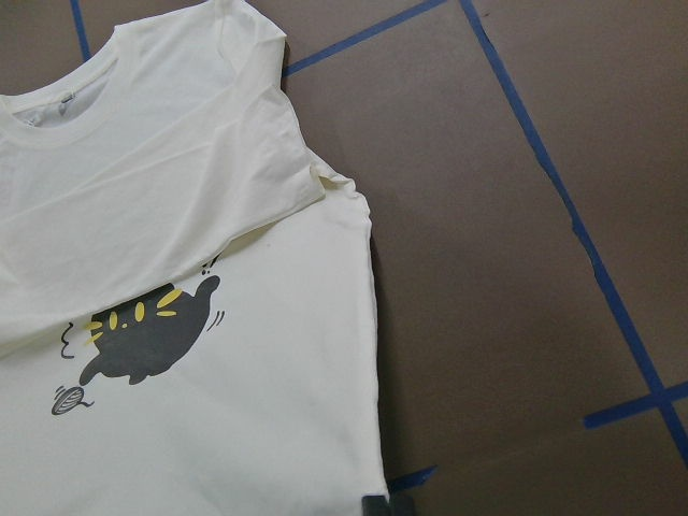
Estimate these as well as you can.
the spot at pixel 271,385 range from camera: 15.8 in
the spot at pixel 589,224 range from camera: 15.9 in
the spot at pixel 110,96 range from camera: 21.5 in
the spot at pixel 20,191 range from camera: 21.4 in
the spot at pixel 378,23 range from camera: 19.3 in
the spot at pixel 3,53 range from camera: 23.7 in
